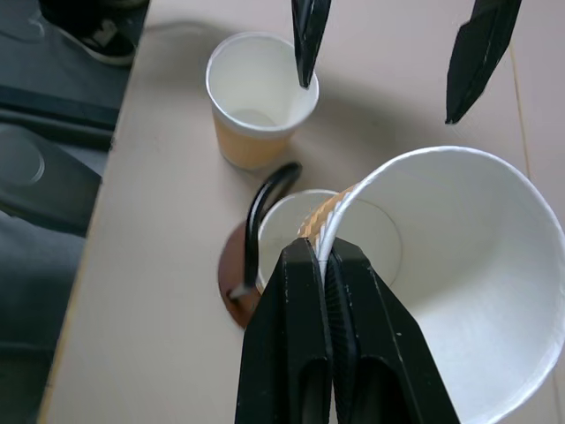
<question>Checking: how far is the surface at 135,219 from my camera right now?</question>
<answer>About 277 millimetres.</answer>
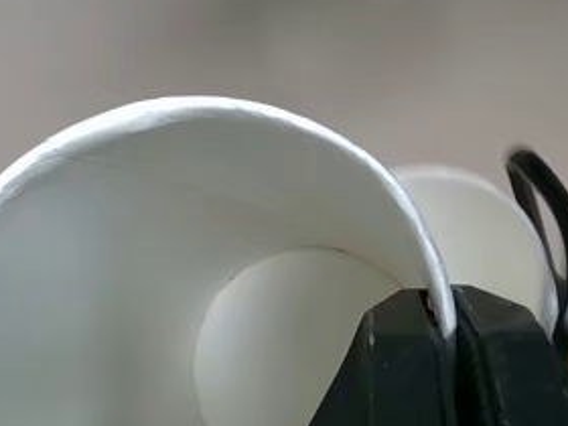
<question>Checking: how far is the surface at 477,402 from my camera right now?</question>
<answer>About 69 millimetres.</answer>
